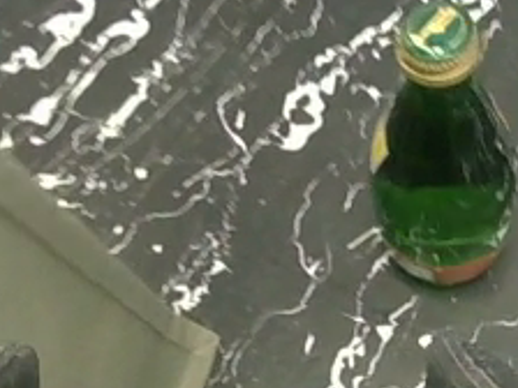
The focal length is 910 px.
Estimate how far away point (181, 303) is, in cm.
49.1
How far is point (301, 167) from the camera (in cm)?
50.8
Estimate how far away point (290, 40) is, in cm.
53.9
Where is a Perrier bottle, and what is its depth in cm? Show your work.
Position in the image: (442, 153)
Edges: (374, 149), (505, 139)
Apparent span = sqrt((505 - 374)**2 + (149 - 139)**2) = 131 px
True span ~ 5.3 cm
Depth = focal length * true span / apparent span = 910 * 5.3 / 131 = 36.8 cm
